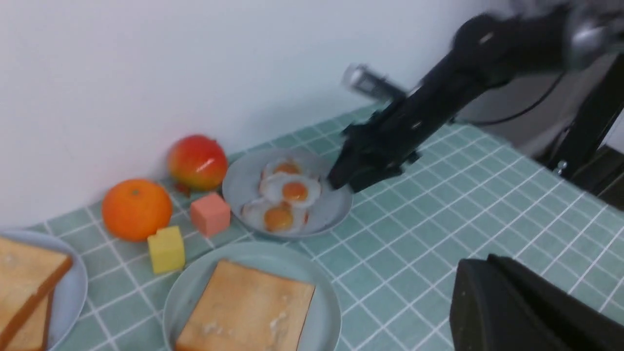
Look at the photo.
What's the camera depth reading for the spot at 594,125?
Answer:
~77.1 cm.
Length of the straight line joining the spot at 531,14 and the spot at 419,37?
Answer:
~47.0 cm.
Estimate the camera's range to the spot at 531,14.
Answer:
~41.7 cm.
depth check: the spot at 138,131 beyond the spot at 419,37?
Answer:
No.
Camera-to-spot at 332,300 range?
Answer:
~50.6 cm.
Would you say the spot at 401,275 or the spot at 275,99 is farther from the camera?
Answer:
The spot at 275,99.
